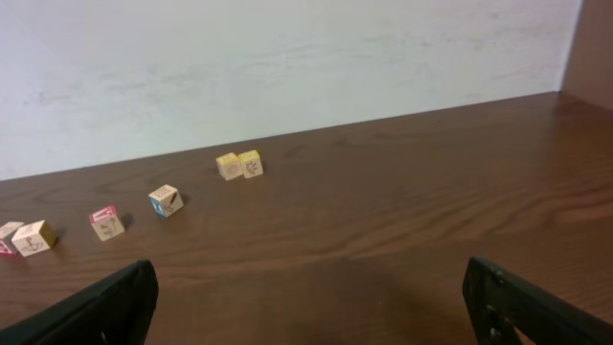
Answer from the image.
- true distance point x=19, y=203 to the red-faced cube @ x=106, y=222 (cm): 26
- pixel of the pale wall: x=286, y=57
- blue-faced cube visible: yep
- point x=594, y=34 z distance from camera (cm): 52
